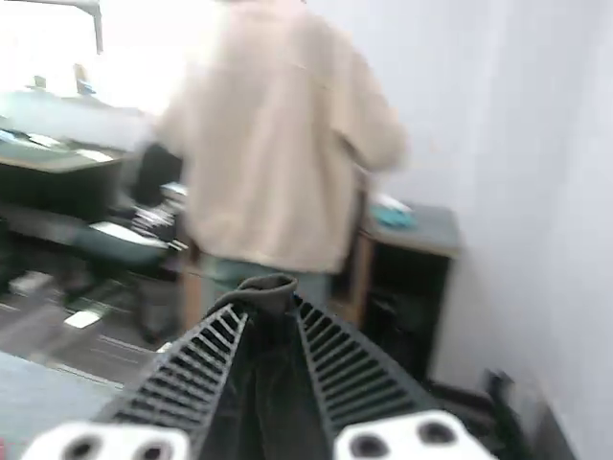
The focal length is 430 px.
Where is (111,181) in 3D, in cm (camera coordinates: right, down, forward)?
(-108.2, -24.6, 249.4)

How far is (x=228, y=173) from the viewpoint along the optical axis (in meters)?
1.017

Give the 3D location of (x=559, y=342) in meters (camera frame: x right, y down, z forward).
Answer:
(0.755, 0.344, 1.274)

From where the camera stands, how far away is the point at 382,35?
61.66 inches

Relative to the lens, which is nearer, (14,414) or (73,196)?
(14,414)

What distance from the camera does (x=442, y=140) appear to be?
1.579 m

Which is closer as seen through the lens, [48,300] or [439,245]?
[439,245]

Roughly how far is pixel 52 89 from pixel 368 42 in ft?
6.903

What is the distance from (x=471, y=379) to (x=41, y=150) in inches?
98.00

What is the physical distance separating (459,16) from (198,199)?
1.081 meters

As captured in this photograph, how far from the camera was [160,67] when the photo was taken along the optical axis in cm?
228.2

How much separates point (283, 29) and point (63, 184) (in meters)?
2.096

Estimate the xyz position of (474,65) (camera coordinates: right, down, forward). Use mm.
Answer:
(585, -536, 1475)

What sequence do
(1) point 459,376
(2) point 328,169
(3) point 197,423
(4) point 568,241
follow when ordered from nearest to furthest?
(3) point 197,423 → (2) point 328,169 → (4) point 568,241 → (1) point 459,376

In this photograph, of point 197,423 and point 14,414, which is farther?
point 14,414

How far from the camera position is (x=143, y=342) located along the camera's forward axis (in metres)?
1.977

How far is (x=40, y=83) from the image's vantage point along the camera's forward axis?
271.6 cm

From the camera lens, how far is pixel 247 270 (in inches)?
42.32

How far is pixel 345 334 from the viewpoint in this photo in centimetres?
10.3

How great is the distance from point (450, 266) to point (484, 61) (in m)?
0.732

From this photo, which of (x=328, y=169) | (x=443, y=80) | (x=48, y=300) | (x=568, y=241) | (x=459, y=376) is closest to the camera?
(x=328, y=169)

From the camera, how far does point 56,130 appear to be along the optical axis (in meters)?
2.740
